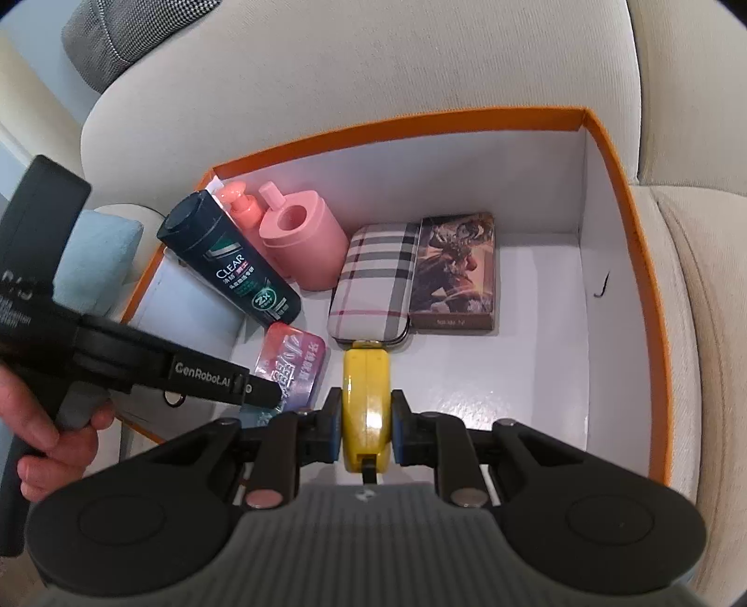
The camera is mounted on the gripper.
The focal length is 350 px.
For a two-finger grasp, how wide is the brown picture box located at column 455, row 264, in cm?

About 5.4 centimetres

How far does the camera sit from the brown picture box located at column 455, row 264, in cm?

About 22.7 centimetres

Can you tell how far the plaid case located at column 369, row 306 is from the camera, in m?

About 0.235 metres

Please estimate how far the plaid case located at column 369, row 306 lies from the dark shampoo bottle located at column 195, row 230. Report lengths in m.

About 0.126 metres

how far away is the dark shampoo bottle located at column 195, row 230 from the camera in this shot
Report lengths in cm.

About 19.3 centimetres

